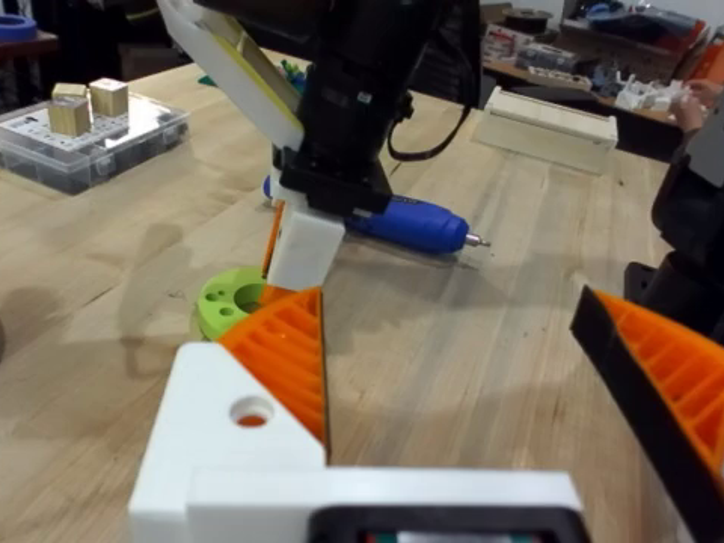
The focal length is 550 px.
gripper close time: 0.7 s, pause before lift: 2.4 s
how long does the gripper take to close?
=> 0.7 s
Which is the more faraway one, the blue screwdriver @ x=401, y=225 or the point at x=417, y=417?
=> The blue screwdriver @ x=401, y=225 is further.
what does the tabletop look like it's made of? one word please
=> wood
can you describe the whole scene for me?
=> a robot arm with a white and orange gripper is reaching down to a green round part on a wooden table, with a blue screwdriver-like tool lying behind it. there's a clear case with small wooden blocks on the left and a long off-white box towards the back. the background is a cluttered workspace, and another gripper's orange fingers are up close at the bottom.
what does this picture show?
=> it shows robot grippers working over a wooden table with a green round part, a blue tool and a few boxes on it.
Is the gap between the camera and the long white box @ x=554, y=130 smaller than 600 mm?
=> no
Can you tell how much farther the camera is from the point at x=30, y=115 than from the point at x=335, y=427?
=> 201 mm behind.
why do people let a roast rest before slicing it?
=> resting helps the meat hold on to its juices so it stays moist when you cut it.
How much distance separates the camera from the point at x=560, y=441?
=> It's about 377 mm away.
